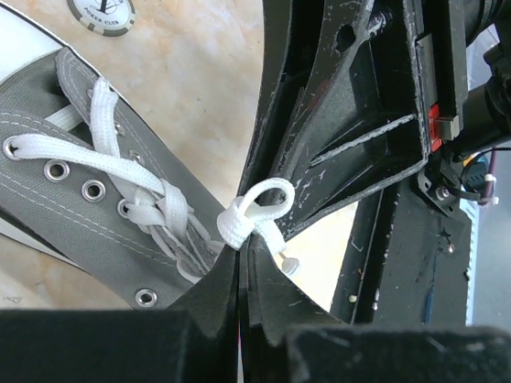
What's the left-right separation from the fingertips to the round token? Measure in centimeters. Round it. 9 cm left.
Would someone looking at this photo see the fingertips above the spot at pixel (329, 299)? Yes.
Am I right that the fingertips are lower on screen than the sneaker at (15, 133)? Yes.
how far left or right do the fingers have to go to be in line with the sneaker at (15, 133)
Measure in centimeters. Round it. 9 cm left.
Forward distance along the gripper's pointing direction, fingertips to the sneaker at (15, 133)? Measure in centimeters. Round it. Approx. 3 cm.
